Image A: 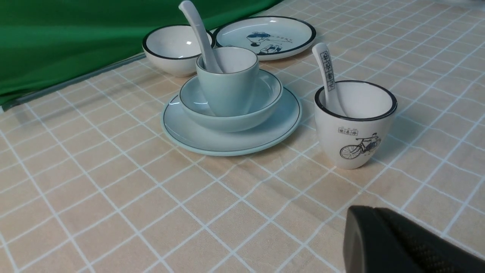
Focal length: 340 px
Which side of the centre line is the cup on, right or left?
right

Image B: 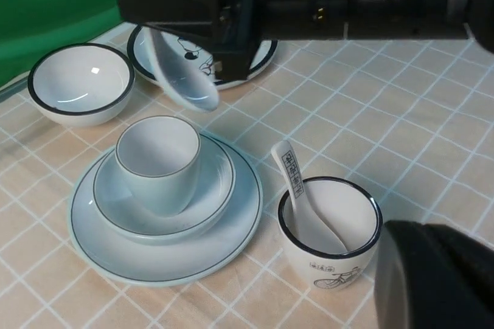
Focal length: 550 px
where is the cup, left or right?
left

